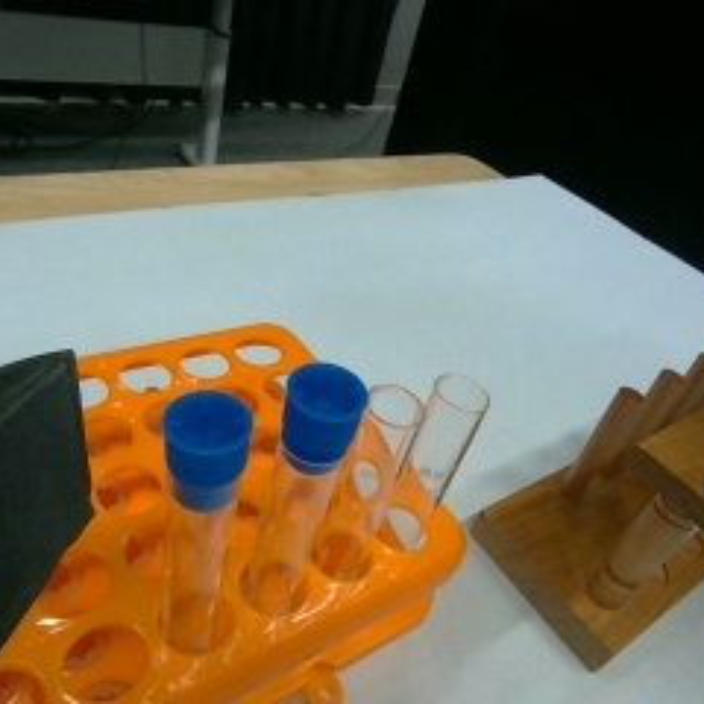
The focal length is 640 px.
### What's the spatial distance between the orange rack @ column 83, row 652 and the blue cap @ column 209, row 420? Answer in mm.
74mm

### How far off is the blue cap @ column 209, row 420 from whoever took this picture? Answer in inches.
5in

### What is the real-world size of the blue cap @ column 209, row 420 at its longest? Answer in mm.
22mm

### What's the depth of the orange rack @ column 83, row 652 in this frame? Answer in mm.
149mm

